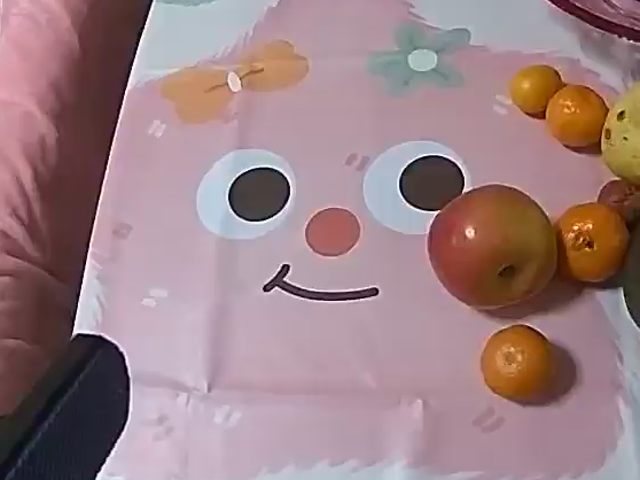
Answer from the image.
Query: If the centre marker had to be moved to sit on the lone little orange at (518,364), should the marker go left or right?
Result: right
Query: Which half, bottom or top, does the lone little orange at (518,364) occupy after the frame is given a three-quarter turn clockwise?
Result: top
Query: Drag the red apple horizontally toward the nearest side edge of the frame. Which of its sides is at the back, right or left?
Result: left
